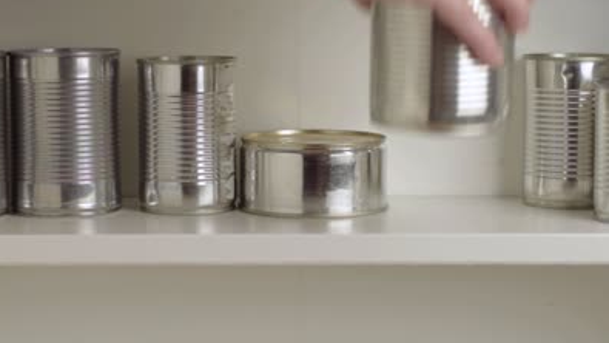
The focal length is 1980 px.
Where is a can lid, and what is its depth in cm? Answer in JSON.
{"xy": [315, 139], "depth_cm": 135.0}
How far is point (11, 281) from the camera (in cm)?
139.7
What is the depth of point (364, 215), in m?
1.306
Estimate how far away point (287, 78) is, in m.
1.381
